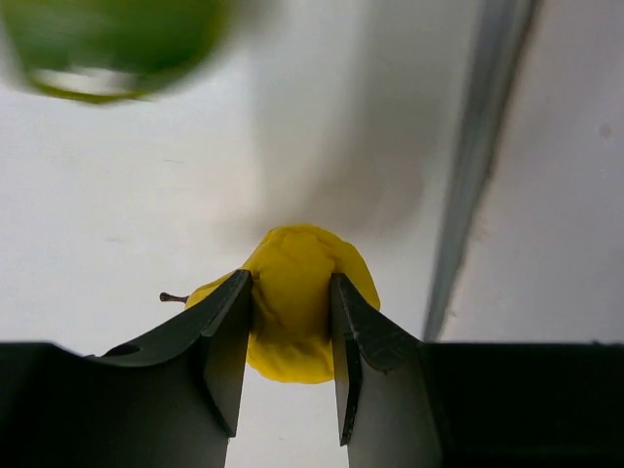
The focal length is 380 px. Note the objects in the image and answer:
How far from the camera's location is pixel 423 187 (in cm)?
19.9

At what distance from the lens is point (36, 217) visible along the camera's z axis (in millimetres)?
227

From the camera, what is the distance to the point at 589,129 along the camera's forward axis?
171 millimetres

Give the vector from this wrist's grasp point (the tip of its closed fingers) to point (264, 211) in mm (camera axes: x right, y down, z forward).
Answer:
(-17, -32, 66)

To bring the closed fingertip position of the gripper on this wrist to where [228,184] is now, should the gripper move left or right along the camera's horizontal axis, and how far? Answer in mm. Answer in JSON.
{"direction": "left", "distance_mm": 35}

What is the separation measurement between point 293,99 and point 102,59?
0.081 metres

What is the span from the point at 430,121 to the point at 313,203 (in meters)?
0.072

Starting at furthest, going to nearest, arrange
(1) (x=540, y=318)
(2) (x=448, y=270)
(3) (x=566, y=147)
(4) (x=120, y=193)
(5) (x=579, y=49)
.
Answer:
(1) (x=540, y=318)
(2) (x=448, y=270)
(4) (x=120, y=193)
(3) (x=566, y=147)
(5) (x=579, y=49)

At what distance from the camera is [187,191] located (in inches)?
8.24

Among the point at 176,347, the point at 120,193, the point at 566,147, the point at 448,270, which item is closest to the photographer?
the point at 176,347

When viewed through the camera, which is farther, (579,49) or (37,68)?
(579,49)

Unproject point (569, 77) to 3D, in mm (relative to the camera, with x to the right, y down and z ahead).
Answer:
(109, -66, 156)

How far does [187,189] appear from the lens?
0.209m

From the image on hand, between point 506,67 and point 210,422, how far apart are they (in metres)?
0.170

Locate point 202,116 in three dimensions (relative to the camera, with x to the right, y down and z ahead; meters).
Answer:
(-0.048, -0.057, 0.181)

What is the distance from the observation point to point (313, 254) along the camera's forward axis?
142 mm

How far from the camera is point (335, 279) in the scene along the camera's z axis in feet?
0.433

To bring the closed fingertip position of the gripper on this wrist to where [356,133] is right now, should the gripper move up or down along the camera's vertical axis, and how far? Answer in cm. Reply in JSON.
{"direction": "up", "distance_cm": 6.7}

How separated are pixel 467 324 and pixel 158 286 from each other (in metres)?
0.217

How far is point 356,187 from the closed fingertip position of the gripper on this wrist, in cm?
7.5

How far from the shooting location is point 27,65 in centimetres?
11.0

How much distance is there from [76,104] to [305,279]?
0.461ft

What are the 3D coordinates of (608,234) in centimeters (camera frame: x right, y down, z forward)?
(16.9, -0.2, 21.0)

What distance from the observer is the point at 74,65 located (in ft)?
0.378

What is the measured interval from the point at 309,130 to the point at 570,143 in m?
0.122

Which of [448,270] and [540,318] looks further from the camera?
[540,318]

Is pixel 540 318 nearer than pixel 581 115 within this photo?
No
